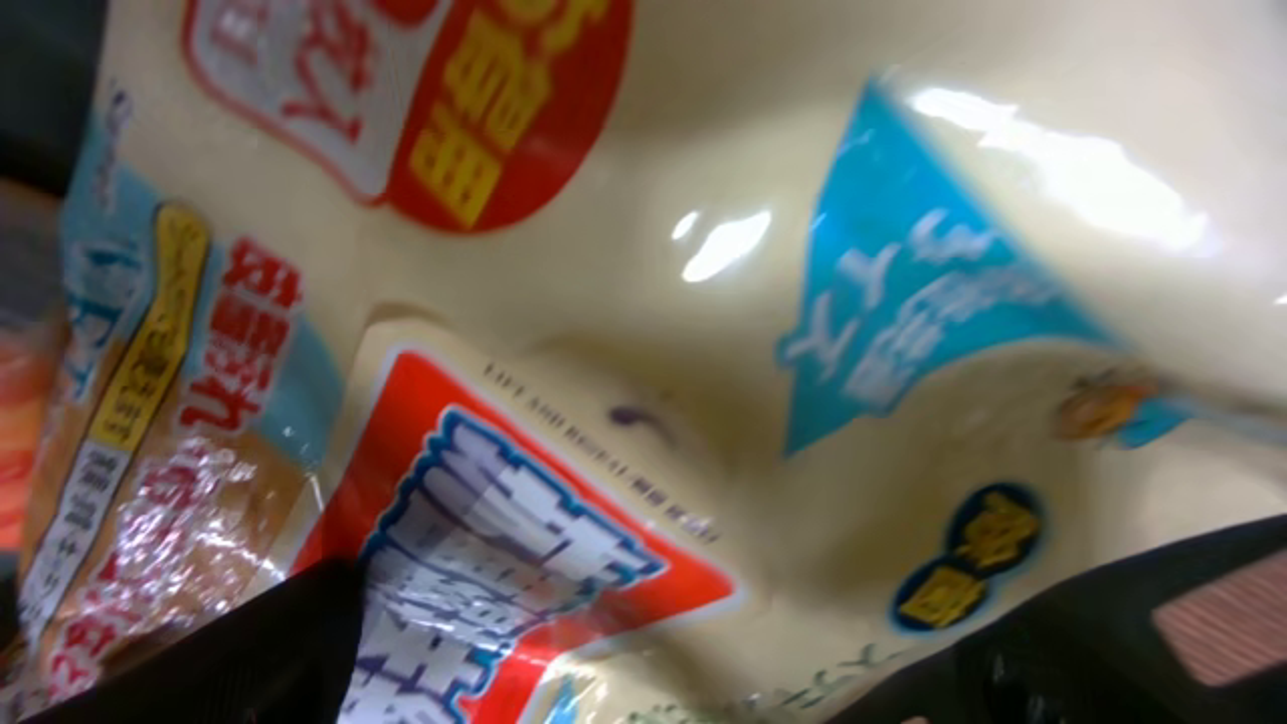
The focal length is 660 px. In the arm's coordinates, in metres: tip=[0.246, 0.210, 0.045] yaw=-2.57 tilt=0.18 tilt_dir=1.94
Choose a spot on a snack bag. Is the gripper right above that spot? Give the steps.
Snack bag: at (716, 393)
Going straight down, the gripper lands at: (639, 594)
Gap right in the image ≈ 0.008 m
Gap up in the image ≈ 0.035 m
Image right, in the arm's axes = (cos(yaw), sin(yaw)) = (cos(-2.57), sin(-2.57)) = (-0.841, -0.541)
Image up, in the arm's axes = (-sin(yaw), cos(yaw)) = (0.541, -0.841)
Move = gap right × image right + gap up × image up = 0.008 × (-0.841, -0.541) + 0.035 × (0.541, -0.841) = (0.012, -0.034) m
Target = tip + move = (0.246, 0.210) + (0.012, -0.034) = (0.258, 0.176) m
Length of the move = √(0.012² + (-0.034)²) = 0.036 m
Lined up (within 0.02 m)? 0.036 ≥ 0.02, so no
